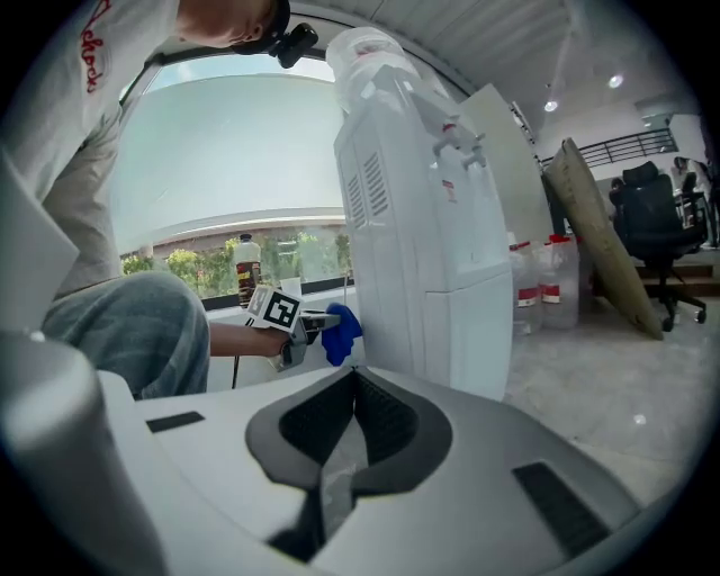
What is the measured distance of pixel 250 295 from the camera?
45.4 centimetres

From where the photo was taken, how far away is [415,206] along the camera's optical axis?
221 mm

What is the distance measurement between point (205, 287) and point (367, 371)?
0.945 meters

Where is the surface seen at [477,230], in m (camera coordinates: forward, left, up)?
(0.286, -0.235, 0.108)

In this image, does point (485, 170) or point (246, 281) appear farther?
point (246, 281)

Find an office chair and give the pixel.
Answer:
(664, 242)

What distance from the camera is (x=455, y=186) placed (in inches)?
10.36

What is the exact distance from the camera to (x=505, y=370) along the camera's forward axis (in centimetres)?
32.4

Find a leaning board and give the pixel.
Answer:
(609,254)

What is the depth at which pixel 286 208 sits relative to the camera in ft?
2.543

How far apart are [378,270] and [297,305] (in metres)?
0.168

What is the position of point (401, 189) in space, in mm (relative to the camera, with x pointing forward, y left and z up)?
(237, -66, 147)

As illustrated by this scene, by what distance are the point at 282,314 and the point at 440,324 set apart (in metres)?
0.251

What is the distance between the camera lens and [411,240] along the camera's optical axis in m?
0.242

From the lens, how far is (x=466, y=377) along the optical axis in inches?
8.95

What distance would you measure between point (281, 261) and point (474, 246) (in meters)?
0.821

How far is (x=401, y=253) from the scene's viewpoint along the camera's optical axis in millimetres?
268

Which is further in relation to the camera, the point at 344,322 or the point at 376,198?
the point at 344,322
